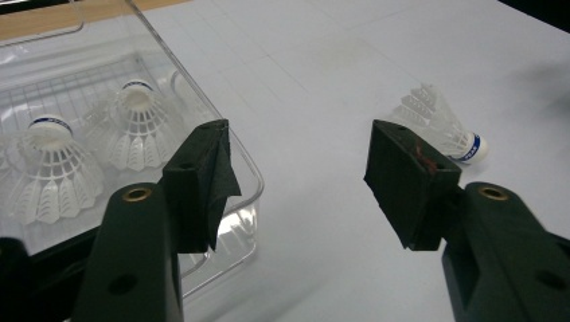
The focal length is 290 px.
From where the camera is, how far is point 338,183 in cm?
22.8

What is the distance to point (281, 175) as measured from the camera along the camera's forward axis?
228mm

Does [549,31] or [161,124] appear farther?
[549,31]

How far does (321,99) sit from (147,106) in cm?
15.8

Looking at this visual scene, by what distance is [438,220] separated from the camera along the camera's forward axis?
82 mm

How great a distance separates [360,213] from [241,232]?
0.088 metres

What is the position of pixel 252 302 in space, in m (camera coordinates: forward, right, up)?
(0.171, -0.019, -0.084)

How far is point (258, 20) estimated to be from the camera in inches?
14.37

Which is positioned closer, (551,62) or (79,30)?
(79,30)

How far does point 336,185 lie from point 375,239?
4.9 cm

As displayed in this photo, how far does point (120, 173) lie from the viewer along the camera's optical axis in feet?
0.706

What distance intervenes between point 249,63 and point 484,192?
27.7 centimetres

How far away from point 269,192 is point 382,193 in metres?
0.126

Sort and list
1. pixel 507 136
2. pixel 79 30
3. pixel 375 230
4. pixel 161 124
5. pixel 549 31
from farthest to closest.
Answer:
pixel 549 31
pixel 79 30
pixel 507 136
pixel 161 124
pixel 375 230

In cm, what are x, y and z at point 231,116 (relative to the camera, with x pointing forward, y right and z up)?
(26.3, -4.7, 4.0)

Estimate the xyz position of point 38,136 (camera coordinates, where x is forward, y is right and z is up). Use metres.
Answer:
(0.198, -0.168, 0.017)

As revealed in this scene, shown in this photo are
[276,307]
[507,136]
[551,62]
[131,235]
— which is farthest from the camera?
[551,62]

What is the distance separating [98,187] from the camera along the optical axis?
20.4 centimetres

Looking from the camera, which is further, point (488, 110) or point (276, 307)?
point (488, 110)

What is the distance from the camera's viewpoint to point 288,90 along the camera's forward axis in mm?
291

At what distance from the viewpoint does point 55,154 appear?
8.19 inches

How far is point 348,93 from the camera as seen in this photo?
0.295 meters

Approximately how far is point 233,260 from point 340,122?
0.509 ft
